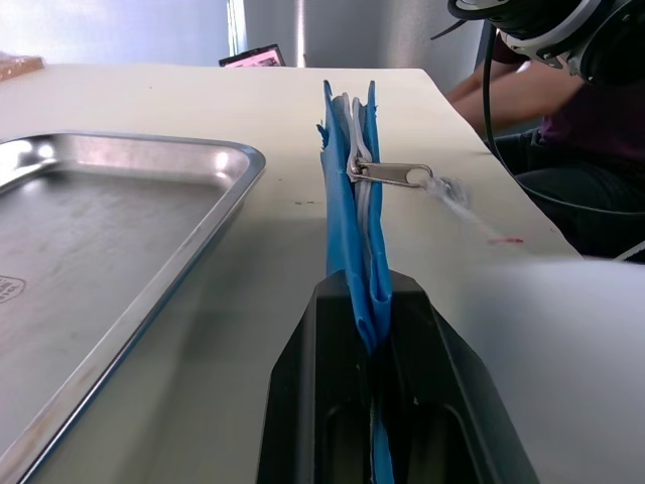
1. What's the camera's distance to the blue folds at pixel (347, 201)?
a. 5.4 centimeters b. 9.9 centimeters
b.
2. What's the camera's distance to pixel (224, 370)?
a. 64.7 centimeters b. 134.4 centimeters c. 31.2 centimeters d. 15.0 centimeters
d.
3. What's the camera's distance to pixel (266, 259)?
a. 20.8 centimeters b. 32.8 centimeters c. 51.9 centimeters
a.
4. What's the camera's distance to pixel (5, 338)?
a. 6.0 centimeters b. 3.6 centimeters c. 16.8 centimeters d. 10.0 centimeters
c.
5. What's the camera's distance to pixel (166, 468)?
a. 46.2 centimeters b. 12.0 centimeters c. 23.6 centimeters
b.
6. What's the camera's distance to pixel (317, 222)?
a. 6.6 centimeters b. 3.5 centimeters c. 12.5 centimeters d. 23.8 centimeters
d.
